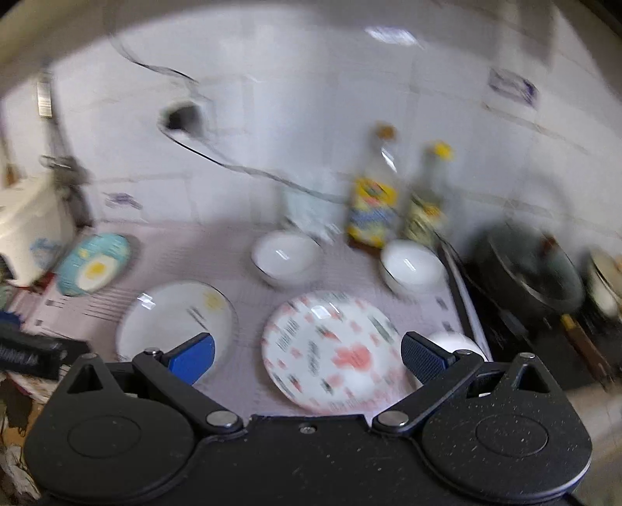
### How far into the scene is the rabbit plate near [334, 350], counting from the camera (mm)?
~413mm

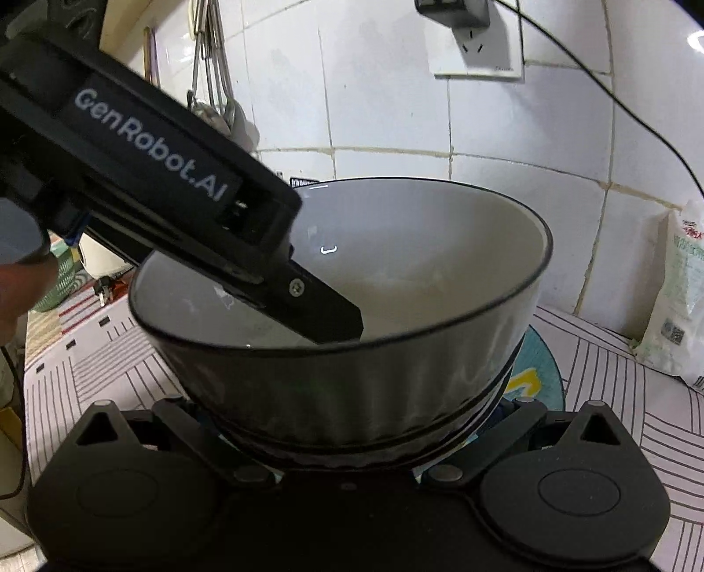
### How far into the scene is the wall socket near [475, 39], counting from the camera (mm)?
~167mm

